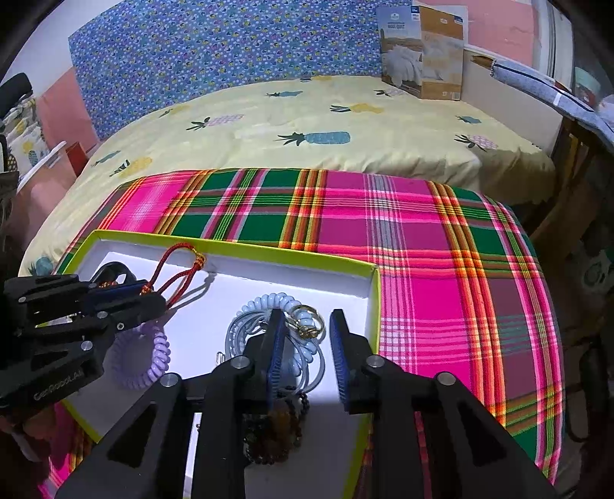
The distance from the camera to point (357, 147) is 44 cm.
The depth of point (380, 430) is 5 cm.
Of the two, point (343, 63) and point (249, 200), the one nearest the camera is point (249, 200).
